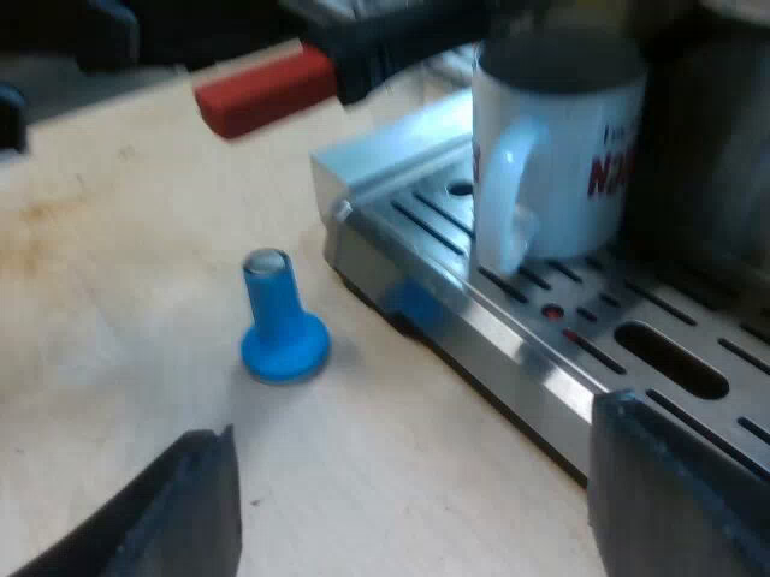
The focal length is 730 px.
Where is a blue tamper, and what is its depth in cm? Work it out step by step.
Location: (284, 348)
Edge pixels: (285, 255), (285, 380)
Apparent size = 380 - 255 = 125 px
True size ≈ 6.9 cm
Depth = focal length * true size / apparent size = 730 * 6.9 / 125 = 40.3 cm
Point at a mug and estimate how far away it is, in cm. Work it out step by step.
Location: (557, 93)
Edge pixels: (560, 30), (560, 257)
Apparent size = 257 - 30 = 227 px
True size ≈ 11.1 cm
Depth = focal length * true size / apparent size = 730 * 11.1 / 227 = 35.7 cm
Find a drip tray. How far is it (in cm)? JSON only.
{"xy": [560, 333], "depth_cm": 34.3}
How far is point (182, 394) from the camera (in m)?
0.405
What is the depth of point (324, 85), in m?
0.262
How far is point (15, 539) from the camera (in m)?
0.345
